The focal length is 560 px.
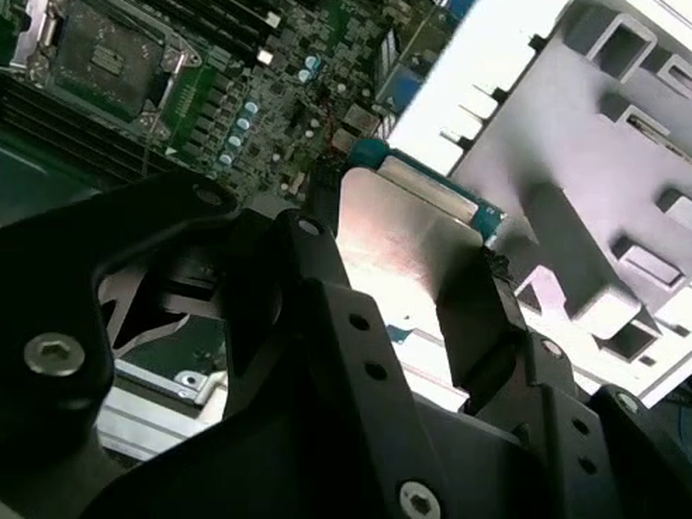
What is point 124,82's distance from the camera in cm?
36.1

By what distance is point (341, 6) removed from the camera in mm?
335

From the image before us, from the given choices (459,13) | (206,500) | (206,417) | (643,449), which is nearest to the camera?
(206,500)

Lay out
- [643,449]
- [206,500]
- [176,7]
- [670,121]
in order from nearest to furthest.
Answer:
[206,500] → [643,449] → [176,7] → [670,121]

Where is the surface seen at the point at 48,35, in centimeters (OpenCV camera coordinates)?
(-18.1, -13.7, 34.5)

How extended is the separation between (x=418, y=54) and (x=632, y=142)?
22.0 centimetres

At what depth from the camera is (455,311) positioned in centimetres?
14.8

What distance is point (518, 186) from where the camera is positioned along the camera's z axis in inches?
15.98

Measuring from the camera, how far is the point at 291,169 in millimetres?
389

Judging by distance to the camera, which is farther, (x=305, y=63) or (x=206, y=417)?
(x=305, y=63)

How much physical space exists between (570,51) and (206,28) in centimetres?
23.0

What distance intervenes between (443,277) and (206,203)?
0.074 metres

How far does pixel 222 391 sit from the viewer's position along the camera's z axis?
0.296 meters

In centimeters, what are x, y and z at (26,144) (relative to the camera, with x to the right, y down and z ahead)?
(-21.9, -7.9, 38.6)

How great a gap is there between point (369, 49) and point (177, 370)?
22.2 cm

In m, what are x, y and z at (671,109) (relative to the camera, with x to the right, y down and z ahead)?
(0.220, -0.102, 0.371)

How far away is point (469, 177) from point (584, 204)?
9.0 centimetres

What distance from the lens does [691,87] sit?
352mm

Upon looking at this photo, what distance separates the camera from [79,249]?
8.0 cm

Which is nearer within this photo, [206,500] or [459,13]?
[206,500]

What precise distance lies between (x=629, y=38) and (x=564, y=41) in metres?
0.040

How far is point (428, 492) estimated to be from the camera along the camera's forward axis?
6.4cm
